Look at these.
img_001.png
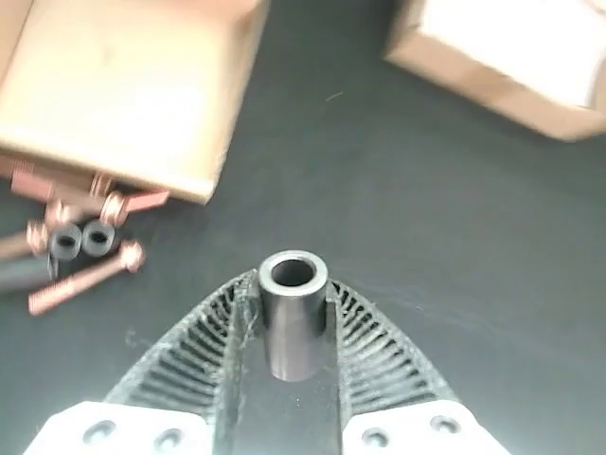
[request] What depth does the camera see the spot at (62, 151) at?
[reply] 0.269 metres
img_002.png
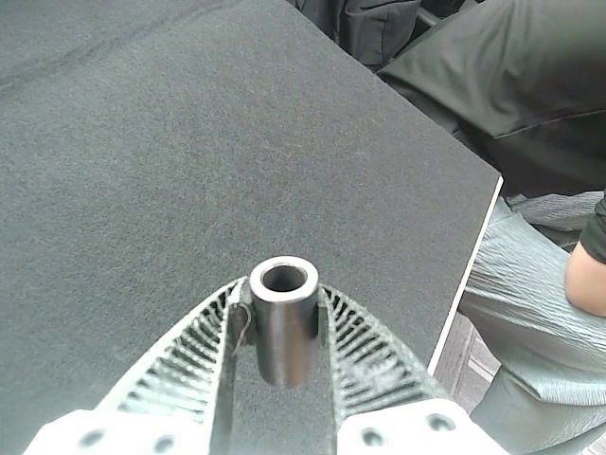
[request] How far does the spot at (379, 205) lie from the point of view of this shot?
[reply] 0.337 metres
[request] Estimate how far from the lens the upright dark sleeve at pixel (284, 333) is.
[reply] 0.124 metres
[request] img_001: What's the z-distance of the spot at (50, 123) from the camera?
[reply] 0.290 metres
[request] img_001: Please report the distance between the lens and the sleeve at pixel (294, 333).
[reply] 0.123 metres
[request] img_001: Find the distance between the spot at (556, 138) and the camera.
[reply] 0.415 metres
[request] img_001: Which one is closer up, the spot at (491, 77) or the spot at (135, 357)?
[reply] the spot at (135, 357)
